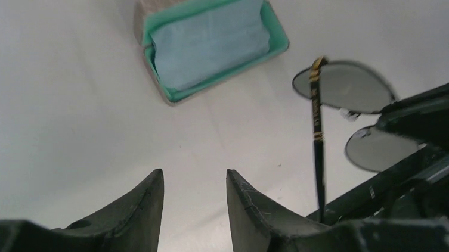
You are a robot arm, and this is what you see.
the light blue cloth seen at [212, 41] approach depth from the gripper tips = 184 mm.
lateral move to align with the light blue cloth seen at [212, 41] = Right by 19 mm.
